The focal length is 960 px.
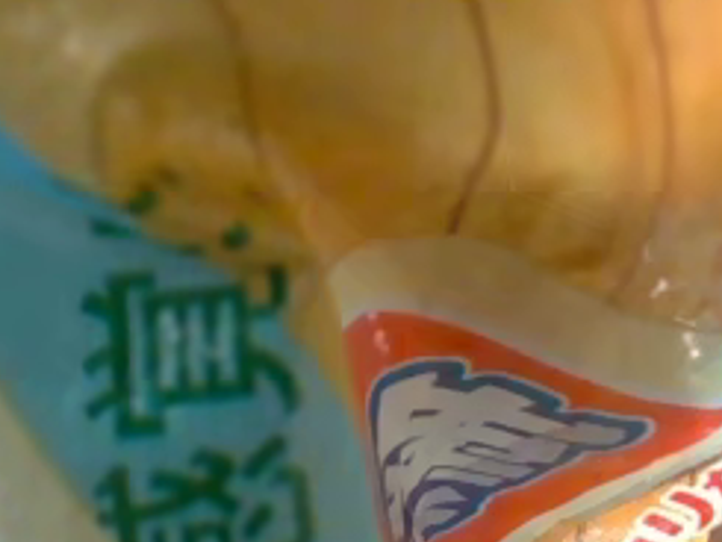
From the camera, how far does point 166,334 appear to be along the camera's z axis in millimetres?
43

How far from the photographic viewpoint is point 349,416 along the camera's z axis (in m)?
0.045

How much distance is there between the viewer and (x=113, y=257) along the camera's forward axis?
44mm

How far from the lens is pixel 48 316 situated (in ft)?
0.143

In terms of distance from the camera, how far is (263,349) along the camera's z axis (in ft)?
0.143

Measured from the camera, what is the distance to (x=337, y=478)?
1.70 inches

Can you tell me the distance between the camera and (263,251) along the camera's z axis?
4.5 cm
